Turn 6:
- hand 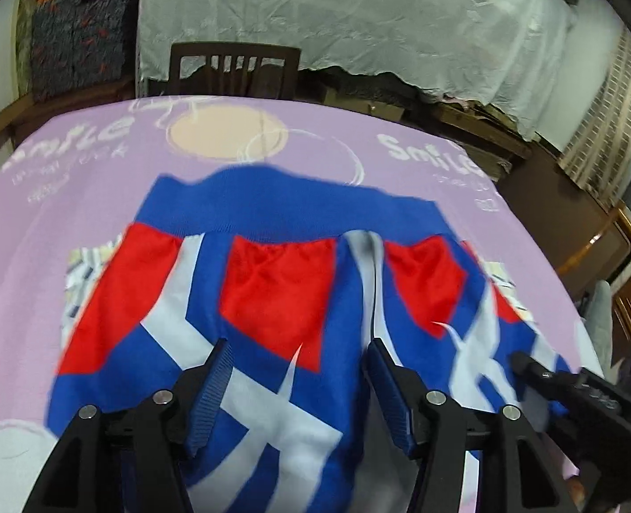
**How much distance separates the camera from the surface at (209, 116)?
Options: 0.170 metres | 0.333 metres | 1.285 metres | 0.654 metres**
0.333 metres

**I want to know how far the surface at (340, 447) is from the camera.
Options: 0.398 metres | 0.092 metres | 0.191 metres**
0.092 metres

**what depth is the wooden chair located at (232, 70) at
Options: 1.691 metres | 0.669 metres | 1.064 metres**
0.669 metres

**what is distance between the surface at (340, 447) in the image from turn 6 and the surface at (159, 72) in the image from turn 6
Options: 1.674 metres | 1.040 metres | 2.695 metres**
1.040 metres

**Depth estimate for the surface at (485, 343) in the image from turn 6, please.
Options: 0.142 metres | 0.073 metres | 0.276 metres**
0.142 metres

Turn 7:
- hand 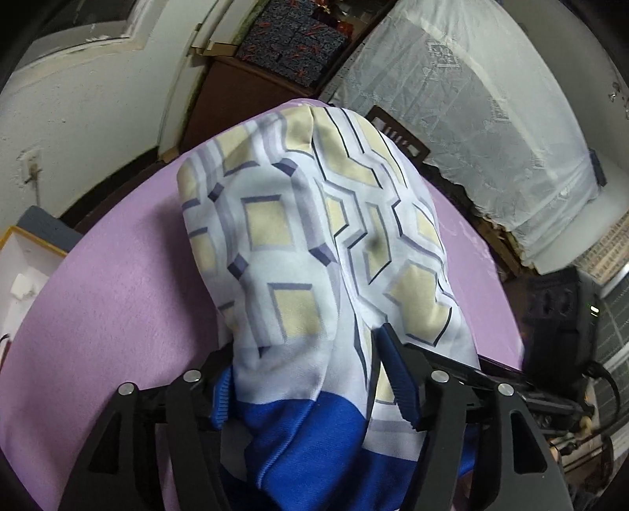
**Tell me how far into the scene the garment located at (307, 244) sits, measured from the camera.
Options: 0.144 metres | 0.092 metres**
0.092 metres

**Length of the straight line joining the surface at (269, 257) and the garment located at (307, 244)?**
0.015 metres

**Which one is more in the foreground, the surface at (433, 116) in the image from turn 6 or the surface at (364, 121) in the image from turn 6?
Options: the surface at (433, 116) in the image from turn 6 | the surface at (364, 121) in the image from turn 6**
the surface at (364, 121) in the image from turn 6

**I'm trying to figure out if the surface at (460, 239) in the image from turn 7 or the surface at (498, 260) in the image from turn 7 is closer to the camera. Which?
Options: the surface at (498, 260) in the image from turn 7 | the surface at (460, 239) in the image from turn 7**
the surface at (460, 239) in the image from turn 7

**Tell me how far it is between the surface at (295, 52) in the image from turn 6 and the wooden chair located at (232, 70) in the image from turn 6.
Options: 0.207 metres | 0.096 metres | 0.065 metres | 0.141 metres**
0.207 metres

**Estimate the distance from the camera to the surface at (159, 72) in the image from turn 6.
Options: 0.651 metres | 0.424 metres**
0.651 metres

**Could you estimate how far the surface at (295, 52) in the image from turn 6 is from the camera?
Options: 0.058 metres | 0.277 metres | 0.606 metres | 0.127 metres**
0.606 metres

